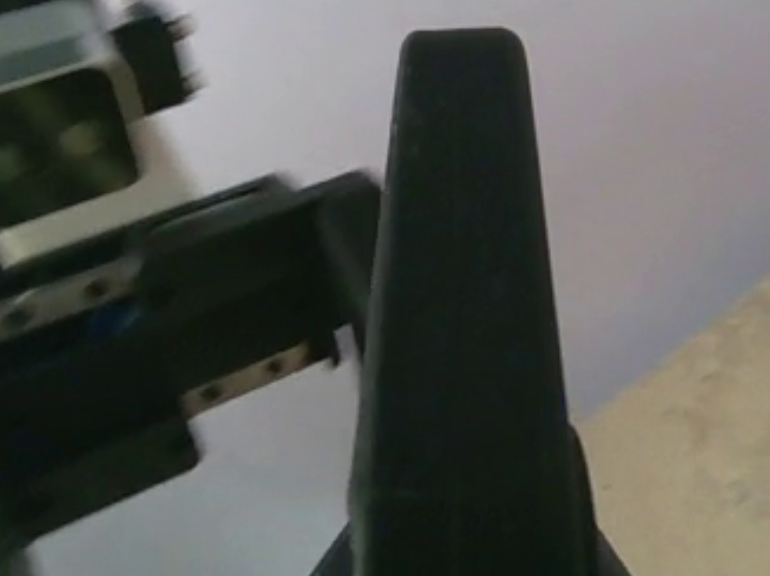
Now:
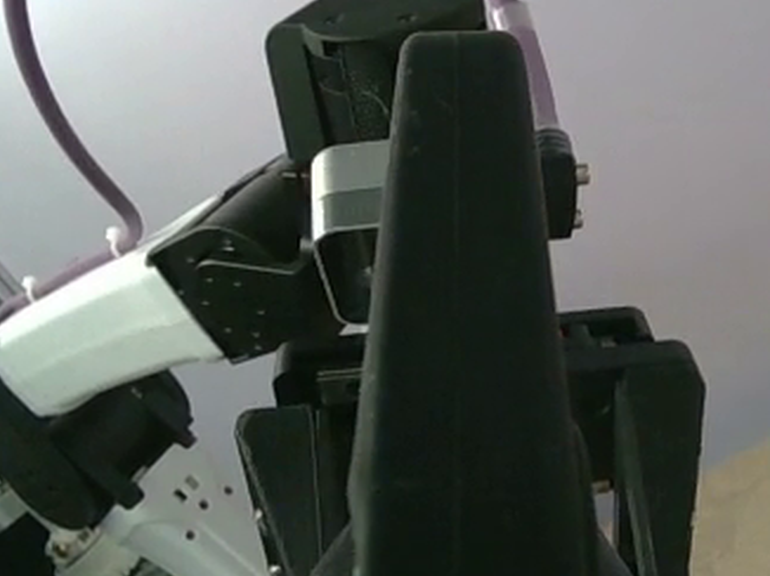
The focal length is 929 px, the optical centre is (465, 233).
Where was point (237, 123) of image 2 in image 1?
hidden
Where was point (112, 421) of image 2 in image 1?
out of view
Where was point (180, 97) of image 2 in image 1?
out of view
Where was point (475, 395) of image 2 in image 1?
on the gripper
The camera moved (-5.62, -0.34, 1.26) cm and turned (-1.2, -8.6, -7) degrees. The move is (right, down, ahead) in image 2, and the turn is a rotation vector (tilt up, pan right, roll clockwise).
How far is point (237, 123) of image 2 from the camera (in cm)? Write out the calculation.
Same point in image 1: hidden, so can't triangulate
Depth by eye ≈ 76.5 cm
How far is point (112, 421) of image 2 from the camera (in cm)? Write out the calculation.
Same point in image 1: out of view, so can't triangulate
Depth by eye ≈ 51.9 cm
